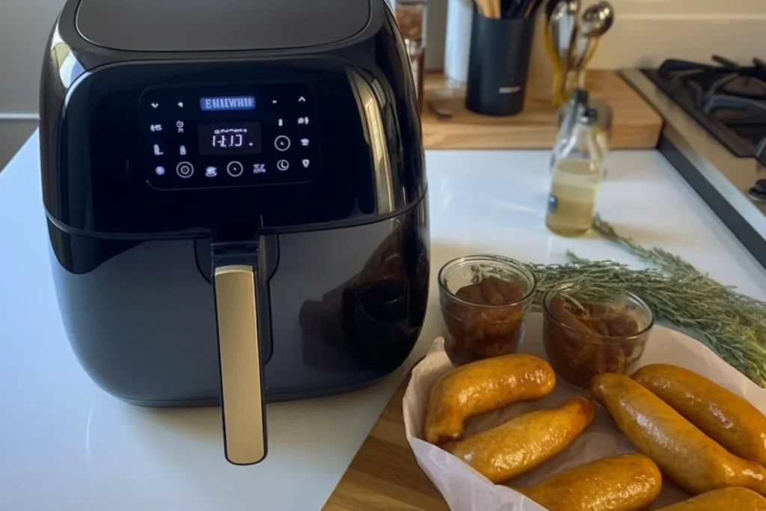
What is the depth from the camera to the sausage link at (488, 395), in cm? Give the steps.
Edge pixels: (423, 430), (551, 366)
Actual span across the view ≈ 11.6 cm
Span in the image = sqrt((551 - 423)^2 + (430 - 366)^2) = 143 px
Focal length ≈ 730 px
Distance from the camera = focal length * actual span / span in the image = 730 * 11.6 / 143 = 59.2 cm
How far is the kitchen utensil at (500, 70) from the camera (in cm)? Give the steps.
Edge pixels: (503, 19), (495, 116)
Actual span across the view ≈ 15.1 cm
Span in the image = sqrt((503 - 495)^2 + (116 - 19)^2) = 97 px
Distance from the camera = focal length * actual span / span in the image = 730 * 15.1 / 97 = 113.6 cm
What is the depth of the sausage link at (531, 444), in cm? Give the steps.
Edge pixels: (460, 459), (594, 403)
Actual span across the view ≈ 11.0 cm
Span in the image = sqrt((594 - 460)^2 + (459 - 403)^2) = 145 px
Distance from the camera = focal length * actual span / span in the image = 730 * 11.0 / 145 = 55.4 cm
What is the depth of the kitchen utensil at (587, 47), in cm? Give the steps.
Edge pixels: (609, 2), (571, 87)
Actual span across the view ≈ 14.6 cm
Span in the image = sqrt((609 - 571)^2 + (87 - 2)^2) = 93 px
Distance from the camera = focal length * actual span / span in the image = 730 * 14.6 / 93 = 114.6 cm
